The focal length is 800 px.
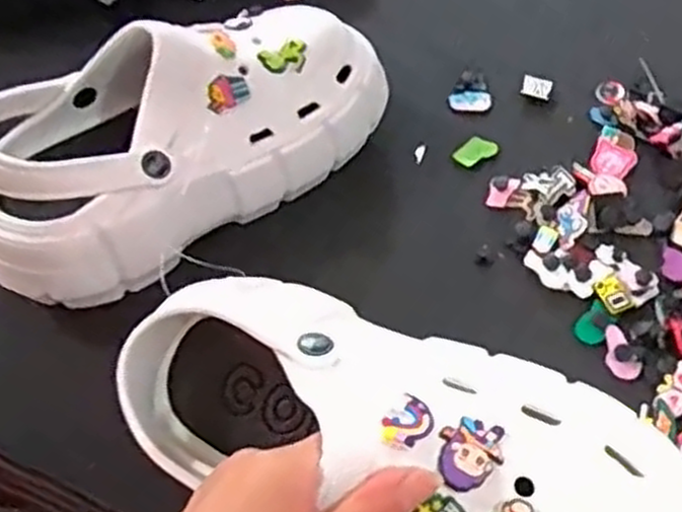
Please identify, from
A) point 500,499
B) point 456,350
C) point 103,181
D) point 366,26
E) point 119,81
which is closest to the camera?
point 500,499

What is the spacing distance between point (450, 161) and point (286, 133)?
0.124 m

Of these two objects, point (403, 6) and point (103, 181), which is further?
point (403, 6)

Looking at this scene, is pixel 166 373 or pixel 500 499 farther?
pixel 166 373

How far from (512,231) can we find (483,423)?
9.15 inches

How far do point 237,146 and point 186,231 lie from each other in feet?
0.198

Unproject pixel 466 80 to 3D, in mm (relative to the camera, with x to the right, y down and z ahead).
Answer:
(98, -135, 611)

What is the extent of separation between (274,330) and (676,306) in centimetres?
25.7

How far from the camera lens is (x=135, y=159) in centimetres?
47.3

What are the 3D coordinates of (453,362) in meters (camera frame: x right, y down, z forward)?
(0.053, 0.050, 0.367)

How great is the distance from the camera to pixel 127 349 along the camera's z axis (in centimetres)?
37.6

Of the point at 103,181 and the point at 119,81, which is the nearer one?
the point at 103,181

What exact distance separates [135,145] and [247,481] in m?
0.244

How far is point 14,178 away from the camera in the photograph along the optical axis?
45.3 cm

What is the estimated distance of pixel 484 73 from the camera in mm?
614

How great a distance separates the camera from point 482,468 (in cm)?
30.7

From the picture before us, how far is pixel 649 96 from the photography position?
1.935 ft

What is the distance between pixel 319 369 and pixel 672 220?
294 mm

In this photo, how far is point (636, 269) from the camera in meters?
0.491

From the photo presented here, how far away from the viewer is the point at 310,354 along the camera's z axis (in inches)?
14.15

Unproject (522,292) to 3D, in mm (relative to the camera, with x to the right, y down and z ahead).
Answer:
(118, 24, 503)

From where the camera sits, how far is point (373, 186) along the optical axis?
1.858 feet

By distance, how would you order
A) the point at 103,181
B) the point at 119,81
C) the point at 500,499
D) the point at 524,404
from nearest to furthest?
the point at 500,499, the point at 524,404, the point at 103,181, the point at 119,81
